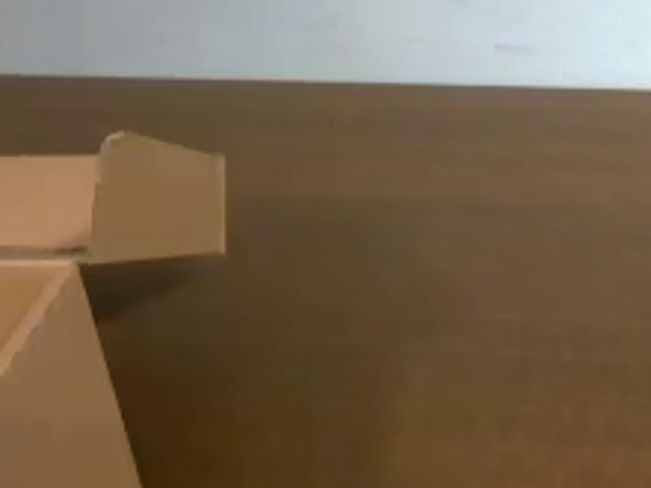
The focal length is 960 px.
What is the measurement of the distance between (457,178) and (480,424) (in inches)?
7.55

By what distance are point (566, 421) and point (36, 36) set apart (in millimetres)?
489

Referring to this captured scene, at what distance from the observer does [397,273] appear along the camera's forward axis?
1.427 feet

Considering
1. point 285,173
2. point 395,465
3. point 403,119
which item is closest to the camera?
point 395,465

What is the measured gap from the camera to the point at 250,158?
1.804ft

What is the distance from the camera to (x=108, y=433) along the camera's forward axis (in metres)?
0.29

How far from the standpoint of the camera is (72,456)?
10.42 inches

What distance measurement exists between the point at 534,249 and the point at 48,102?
1.159 feet

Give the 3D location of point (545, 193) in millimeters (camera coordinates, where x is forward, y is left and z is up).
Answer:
(484, -113, 26)

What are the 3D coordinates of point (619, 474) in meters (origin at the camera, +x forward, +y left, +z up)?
(0.311, -0.099, -0.078)

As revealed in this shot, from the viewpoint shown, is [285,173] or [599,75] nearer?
[285,173]

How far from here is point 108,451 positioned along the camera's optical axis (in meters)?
0.29

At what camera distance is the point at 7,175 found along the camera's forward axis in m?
0.41

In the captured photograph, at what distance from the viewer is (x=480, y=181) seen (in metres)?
0.50

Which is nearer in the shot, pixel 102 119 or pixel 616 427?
pixel 616 427

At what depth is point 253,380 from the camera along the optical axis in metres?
0.38

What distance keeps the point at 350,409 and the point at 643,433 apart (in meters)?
0.11

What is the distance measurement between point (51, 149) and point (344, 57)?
187 mm

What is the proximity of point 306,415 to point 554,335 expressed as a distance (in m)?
0.11

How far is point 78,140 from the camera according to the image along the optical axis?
59.5 cm

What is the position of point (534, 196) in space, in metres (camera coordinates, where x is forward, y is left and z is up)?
(0.482, -0.107, 0.024)

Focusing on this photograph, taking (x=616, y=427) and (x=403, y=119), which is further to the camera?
(x=403, y=119)

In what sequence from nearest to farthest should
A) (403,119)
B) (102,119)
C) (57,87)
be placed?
(403,119)
(102,119)
(57,87)
